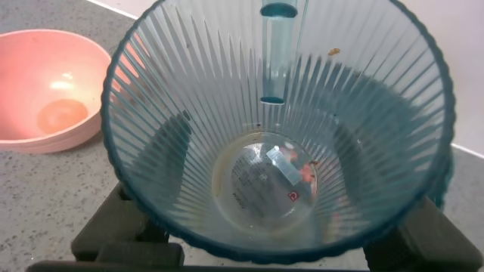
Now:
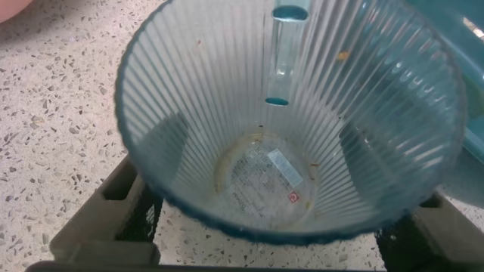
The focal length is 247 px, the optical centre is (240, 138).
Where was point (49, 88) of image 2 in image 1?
[104, 172]
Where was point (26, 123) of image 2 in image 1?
[92, 192]
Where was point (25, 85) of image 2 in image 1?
[92, 171]
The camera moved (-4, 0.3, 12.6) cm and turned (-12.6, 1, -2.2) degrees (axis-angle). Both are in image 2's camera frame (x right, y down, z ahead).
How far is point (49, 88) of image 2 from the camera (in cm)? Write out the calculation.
In image 1: (104, 172)
Lens distortion: small
Without the rotation = (104, 172) rotated by (12.6, -1, 2.2) degrees = (99, 112)
Shift in x = 99 - 49 = 50 px
Pixels from centre = 99 - 240 = -141 px
Depth = (focal length · move right - pixels from centre · move ahead) / shift = (247 · (-4) - (-141) · 12.6) / 50 = (-988 - (-1776.6)) / 50 = 788.6 / 50 = 15.8 cm
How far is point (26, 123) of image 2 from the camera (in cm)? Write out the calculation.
In image 1: (92, 192)
Lens distortion: small
Without the rotation = (92, 192) rotated by (12.6, -1, 2.2) degrees = (88, 131)
Shift in x = 88 - 26 = 62 px
Pixels from centre = 88 - 240 = -152 px
Depth = (focal length · move right - pixels from centre · move ahead) / shift = (247 · (-4) - (-152) · 12.6) / 62 = (-988 - (-1915.2)) / 62 = 927.2 / 62 = 15.0 cm
